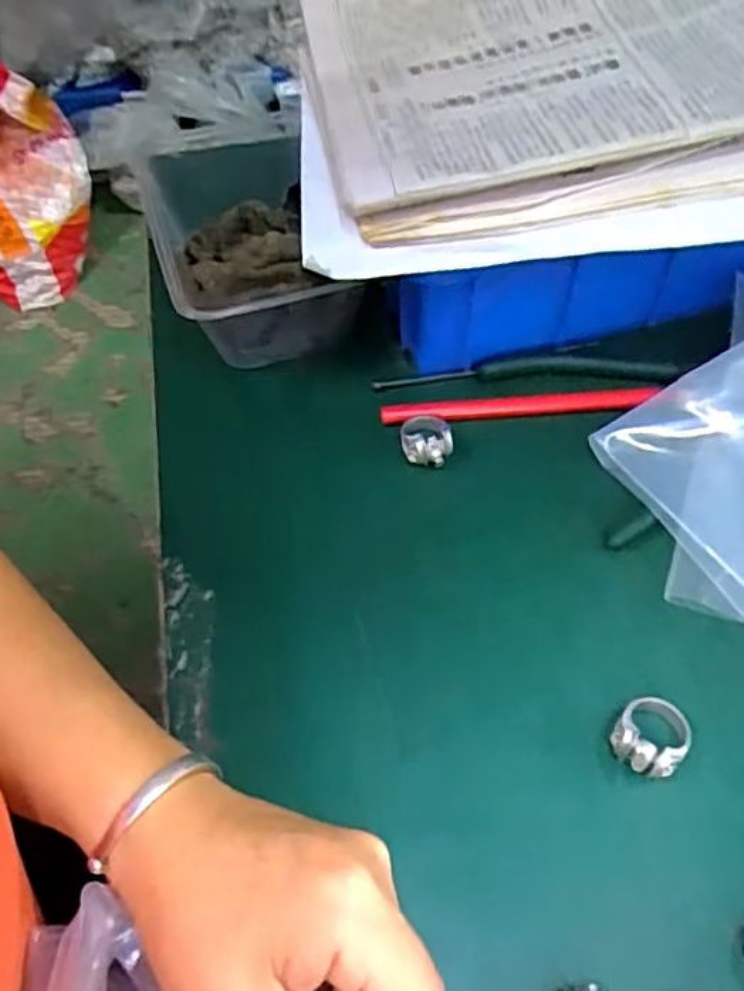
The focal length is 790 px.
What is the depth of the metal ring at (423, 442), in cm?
39.8
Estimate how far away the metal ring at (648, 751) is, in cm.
31.5
